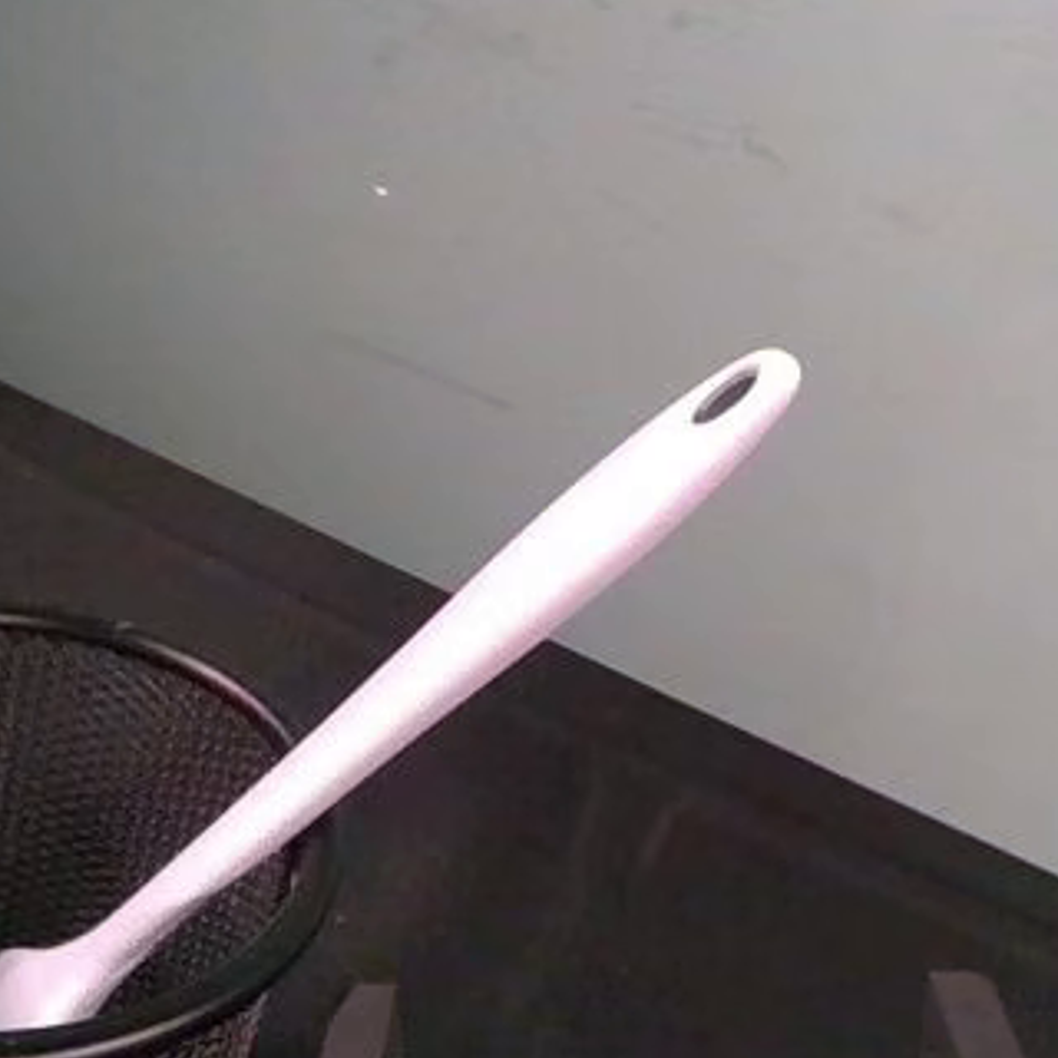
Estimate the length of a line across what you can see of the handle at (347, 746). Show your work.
Physical size ≈ 12.9 cm
Endpoints: (97, 963), (792, 361)
Apparent size = √((792 - 97)² + (963 - 361)²) = 919 px
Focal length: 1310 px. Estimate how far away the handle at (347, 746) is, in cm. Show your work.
Depth = focal length · physical size / apparent size = 1310 · 12.9 / 919 = 18.4 cm
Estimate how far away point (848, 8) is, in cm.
61.8
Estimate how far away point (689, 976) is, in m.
0.331
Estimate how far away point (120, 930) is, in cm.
18.5
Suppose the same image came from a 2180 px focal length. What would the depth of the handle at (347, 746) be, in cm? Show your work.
Depth = focal length · physical size / apparent size = 2180 · 12.9 / 919 = 30.6 cm
